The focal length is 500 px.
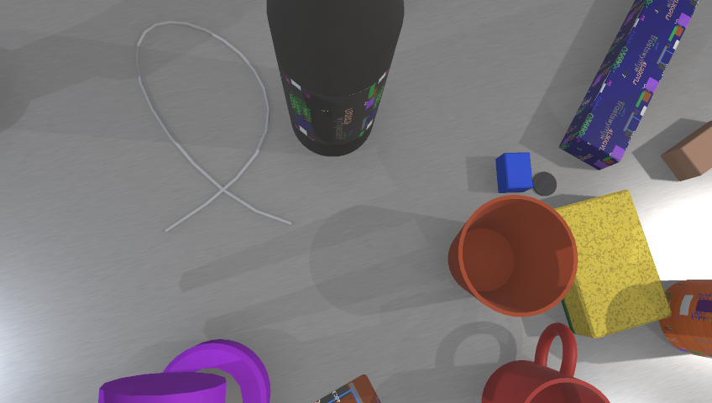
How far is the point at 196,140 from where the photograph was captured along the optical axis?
1.471ft

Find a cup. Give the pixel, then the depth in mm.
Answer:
[515, 256], 442 mm

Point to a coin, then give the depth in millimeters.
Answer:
[544, 184], 458 millimeters

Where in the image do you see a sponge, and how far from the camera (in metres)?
(611, 269), 0.412 metres

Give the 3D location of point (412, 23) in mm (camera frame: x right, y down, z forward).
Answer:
(54, -170, 478)

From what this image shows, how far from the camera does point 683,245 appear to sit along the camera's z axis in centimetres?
45.9

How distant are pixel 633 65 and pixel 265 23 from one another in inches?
13.21

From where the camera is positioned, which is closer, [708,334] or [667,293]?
[708,334]

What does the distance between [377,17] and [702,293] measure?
347 millimetres

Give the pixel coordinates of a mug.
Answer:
(536, 376)

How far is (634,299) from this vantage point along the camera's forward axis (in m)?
0.409

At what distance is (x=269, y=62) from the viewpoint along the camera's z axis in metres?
0.464

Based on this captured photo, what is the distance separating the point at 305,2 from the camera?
0.783ft

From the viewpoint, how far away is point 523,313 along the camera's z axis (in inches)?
13.96

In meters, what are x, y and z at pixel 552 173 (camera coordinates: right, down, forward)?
(0.182, -0.026, 0.463)

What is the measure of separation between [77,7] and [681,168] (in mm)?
572

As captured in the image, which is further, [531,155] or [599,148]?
[531,155]

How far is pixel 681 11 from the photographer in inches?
17.97

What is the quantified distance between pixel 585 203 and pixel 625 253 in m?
0.052

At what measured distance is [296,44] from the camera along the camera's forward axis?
0.857 feet
